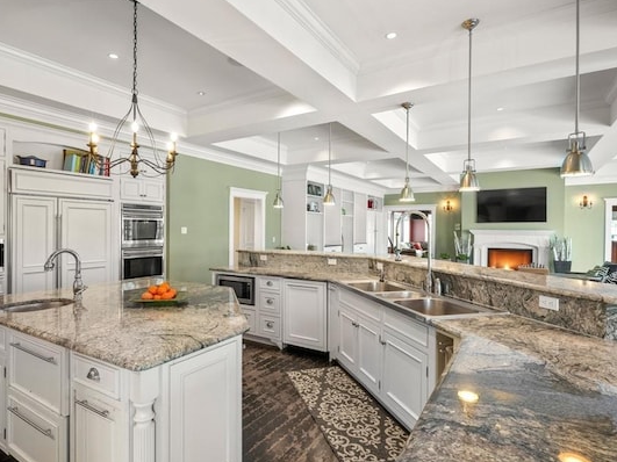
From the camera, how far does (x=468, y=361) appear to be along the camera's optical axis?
4.61 feet

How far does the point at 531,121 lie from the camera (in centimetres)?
479

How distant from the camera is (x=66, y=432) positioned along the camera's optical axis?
157 centimetres

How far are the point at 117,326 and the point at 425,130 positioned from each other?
490 cm

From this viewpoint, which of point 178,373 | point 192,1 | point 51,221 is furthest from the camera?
point 51,221

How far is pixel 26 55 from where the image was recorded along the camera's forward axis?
10.6ft

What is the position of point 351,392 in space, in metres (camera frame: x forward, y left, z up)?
(2.96, -0.35, -1.36)

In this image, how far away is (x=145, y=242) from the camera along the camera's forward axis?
476 centimetres

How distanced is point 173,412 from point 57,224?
3347 mm

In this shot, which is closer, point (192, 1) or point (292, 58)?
point (192, 1)

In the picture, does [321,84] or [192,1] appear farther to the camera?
[321,84]

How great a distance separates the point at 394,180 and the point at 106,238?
788 centimetres

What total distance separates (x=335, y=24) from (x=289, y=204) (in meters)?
5.08

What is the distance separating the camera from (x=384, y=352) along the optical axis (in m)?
2.66

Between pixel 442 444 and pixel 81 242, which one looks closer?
pixel 442 444

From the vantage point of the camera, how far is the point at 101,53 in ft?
10.5

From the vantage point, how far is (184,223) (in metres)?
5.40

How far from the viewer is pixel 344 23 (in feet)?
8.83

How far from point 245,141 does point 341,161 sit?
1793mm

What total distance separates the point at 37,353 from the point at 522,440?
201 centimetres

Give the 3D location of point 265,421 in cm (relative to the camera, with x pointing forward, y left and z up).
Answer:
(248, 31, -136)

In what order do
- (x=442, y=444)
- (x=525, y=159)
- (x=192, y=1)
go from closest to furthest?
(x=442, y=444) < (x=192, y=1) < (x=525, y=159)

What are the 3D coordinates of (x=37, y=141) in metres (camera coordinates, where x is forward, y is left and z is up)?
(3.79, 3.04, 1.01)
